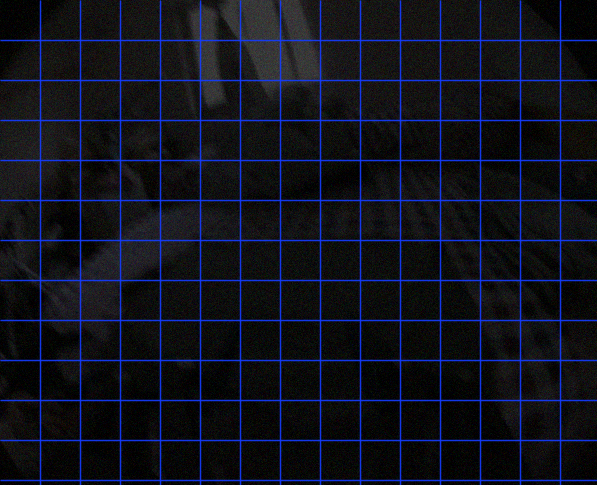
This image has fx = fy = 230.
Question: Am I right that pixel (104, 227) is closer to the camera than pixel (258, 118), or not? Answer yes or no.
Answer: No.

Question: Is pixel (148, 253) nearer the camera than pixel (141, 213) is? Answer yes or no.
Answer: Yes.

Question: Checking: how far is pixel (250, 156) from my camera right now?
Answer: 63.0 centimetres.

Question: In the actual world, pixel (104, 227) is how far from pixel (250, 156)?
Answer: 106.7 centimetres.

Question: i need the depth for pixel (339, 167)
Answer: 60.7 centimetres.

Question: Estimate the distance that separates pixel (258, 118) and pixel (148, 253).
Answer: 51.6 centimetres.

